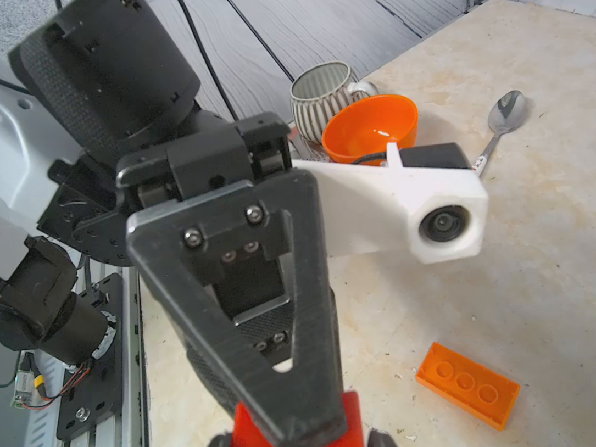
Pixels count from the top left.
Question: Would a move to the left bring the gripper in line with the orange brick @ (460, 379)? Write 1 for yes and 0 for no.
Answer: 0

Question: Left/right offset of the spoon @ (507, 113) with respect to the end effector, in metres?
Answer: The arm's lateral step to align the jaws with the spoon @ (507, 113) is 0.223 m to the right.

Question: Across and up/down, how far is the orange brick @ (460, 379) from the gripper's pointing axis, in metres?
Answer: Aligning the claw with the orange brick @ (460, 379) in the tool frame takes 0.110 m to the right and 0.120 m down.

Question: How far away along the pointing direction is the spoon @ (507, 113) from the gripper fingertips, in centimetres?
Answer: To be level with the spoon @ (507, 113), the gripper must still advance 36.3 cm.

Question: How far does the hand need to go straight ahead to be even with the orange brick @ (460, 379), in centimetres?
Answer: The remaining forward travel before the fingers are even with the orange brick @ (460, 379) is 13.2 cm.

